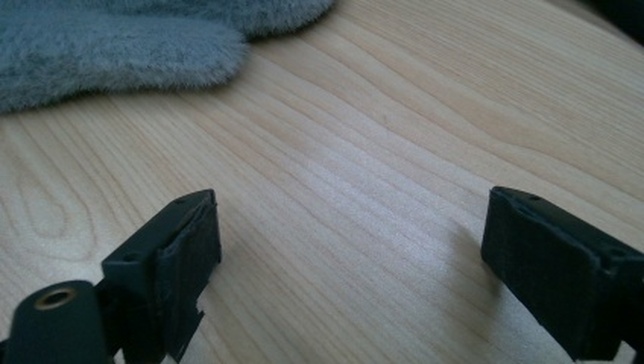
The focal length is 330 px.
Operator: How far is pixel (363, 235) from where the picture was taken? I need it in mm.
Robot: 104
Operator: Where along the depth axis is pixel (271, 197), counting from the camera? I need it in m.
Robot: 0.111
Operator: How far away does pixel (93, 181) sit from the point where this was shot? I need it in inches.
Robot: 4.5
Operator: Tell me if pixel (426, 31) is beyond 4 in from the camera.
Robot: Yes.
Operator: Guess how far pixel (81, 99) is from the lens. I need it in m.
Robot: 0.132
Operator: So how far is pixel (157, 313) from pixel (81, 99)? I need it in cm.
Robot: 11.5
